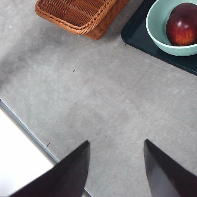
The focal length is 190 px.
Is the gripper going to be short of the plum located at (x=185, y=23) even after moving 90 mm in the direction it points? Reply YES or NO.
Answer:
YES
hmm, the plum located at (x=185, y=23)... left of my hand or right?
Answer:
Hmm, right.
